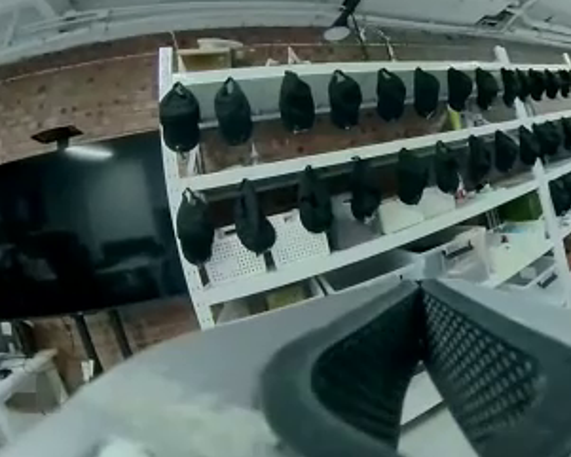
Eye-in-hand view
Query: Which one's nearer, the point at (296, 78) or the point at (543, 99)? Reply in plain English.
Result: The point at (296, 78) is in front.
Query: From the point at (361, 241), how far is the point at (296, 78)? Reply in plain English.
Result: My estimate is 0.7 meters.
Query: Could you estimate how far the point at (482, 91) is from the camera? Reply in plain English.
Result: Roughly 1.2 meters.
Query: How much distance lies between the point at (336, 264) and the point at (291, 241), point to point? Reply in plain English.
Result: 0.2 meters
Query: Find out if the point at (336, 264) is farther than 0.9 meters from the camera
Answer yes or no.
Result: yes
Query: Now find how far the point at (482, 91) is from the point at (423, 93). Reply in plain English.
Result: Close to 0.4 meters.
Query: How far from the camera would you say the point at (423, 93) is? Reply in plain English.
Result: It's about 1.1 meters away.
